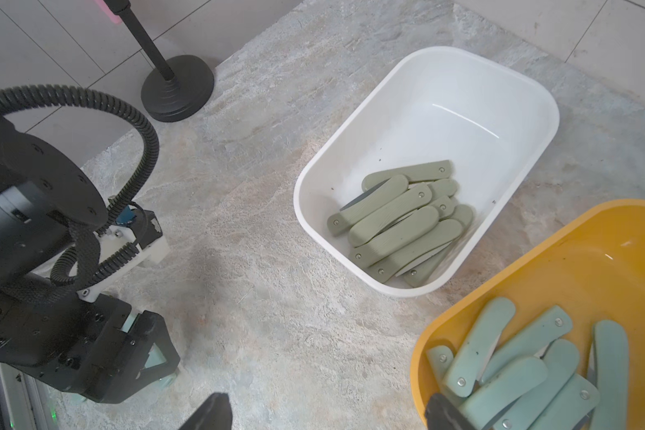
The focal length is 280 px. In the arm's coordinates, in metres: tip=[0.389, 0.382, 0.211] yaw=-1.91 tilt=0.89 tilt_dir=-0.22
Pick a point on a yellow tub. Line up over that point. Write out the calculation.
Yellow tub: pixel (635, 266)
Going straight down, the gripper lands at: (355, 386)
Offset right in the picture ≈ 0.254 m
Offset up in the picture ≈ 0.094 m
Picture right, in the arm's axes = (cos(yaw), sin(yaw)) = (cos(-1.91), sin(-1.91)) = (-0.333, -0.943)
Picture up, in the arm's axes = (-sin(yaw), cos(yaw)) = (0.943, -0.333)
Move = offset right × picture right + offset up × picture up = 0.254 × (-0.333, -0.943) + 0.094 × (0.943, -0.333) = (0.004, -0.271) m
New position = tip + move = (0.389, 0.382) + (0.004, -0.271) = (0.393, 0.111) m
Distance to move = √(0.004² + (-0.271)²) = 0.271 m
Lined up before moving (within 0.02 m)? 0.271 ≥ 0.02, so no
